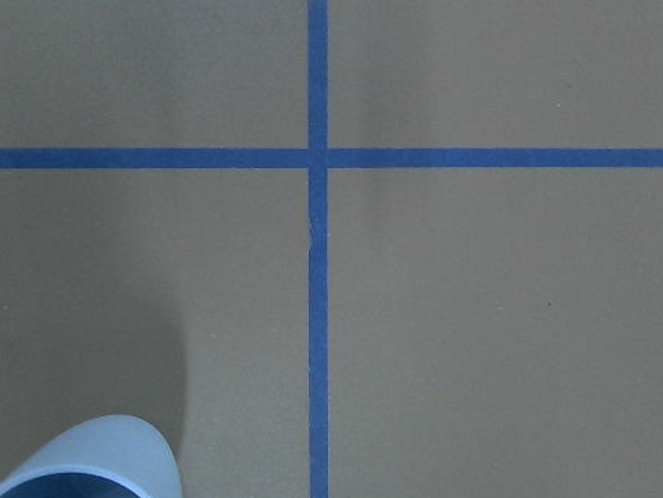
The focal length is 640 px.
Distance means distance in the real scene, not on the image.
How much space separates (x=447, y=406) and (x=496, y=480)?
0.051 metres

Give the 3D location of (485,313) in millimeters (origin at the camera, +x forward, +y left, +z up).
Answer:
(343, -82, -35)

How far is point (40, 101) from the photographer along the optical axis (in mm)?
302

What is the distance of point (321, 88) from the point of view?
12.73 inches

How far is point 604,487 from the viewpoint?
359 mm

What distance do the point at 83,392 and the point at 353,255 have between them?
0.154 meters

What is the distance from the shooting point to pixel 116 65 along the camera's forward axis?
307mm

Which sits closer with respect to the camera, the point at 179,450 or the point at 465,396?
the point at 179,450

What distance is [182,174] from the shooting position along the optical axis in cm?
31.5

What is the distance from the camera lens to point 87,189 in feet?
1.010

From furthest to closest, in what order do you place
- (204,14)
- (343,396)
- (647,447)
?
(647,447) > (343,396) > (204,14)

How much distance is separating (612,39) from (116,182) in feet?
0.875

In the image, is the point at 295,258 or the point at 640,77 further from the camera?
the point at 640,77

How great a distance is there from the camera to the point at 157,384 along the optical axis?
31.8 centimetres

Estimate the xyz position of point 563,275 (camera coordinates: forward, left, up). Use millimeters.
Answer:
(348, -124, -14)

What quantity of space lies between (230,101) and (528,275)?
0.180 metres

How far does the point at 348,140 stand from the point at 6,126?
0.167 metres

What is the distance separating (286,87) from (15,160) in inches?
5.38

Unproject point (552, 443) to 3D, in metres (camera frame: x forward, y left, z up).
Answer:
(0.353, -0.121, -0.107)

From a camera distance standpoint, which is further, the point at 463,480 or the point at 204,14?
the point at 463,480

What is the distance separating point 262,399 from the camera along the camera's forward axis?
0.326 metres

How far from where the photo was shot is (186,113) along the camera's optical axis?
1.028 feet

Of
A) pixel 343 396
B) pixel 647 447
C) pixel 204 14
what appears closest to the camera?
pixel 204 14
